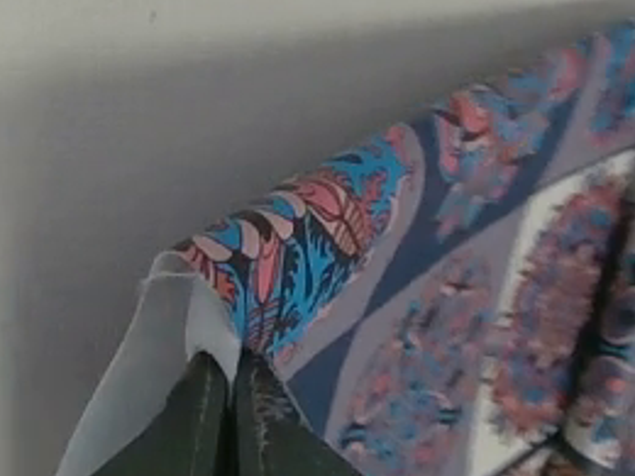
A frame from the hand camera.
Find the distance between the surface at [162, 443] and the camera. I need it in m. 0.101 m
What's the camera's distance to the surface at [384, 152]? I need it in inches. 9.2 in
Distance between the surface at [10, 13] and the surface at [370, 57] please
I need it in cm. 10.1 cm
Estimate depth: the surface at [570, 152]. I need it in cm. 31.9 cm
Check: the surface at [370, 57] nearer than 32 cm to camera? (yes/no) yes
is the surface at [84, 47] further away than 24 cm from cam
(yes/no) no
